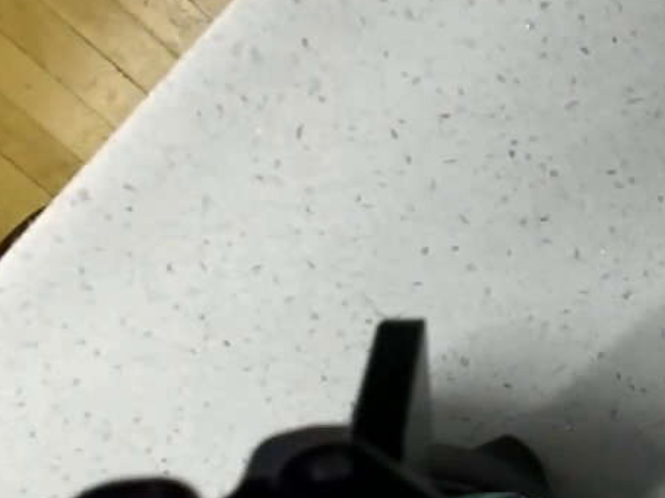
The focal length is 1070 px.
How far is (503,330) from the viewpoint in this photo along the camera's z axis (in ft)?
1.13

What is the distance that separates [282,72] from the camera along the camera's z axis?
0.33 metres

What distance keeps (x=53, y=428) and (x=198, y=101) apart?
0.13m

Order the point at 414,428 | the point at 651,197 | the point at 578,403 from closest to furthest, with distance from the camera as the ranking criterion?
the point at 414,428
the point at 651,197
the point at 578,403

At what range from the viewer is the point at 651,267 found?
327 millimetres

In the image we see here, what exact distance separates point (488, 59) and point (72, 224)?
0.463ft

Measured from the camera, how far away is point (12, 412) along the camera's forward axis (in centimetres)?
38.4

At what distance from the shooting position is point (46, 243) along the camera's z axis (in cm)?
35.9

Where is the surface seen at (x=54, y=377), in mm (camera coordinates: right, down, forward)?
(-90, 43, 376)

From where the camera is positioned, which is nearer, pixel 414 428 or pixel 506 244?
pixel 414 428

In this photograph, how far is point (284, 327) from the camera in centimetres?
35.6

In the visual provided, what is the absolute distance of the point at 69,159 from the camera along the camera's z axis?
1.25m

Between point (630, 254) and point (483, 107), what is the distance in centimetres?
6.6

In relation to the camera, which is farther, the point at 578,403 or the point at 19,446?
the point at 19,446

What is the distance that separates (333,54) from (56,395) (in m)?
0.15

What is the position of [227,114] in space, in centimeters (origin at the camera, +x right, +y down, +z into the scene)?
(-3.1, -4.1, 33.3)

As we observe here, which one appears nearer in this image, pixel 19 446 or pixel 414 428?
pixel 414 428

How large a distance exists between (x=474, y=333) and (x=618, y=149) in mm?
76

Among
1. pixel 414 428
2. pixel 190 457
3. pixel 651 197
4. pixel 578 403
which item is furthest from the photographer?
pixel 190 457

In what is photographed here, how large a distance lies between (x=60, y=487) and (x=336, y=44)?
0.18 metres

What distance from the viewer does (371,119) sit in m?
0.33

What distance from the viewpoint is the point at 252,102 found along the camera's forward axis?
0.33m

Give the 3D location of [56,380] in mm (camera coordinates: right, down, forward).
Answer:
(-90, 44, 377)
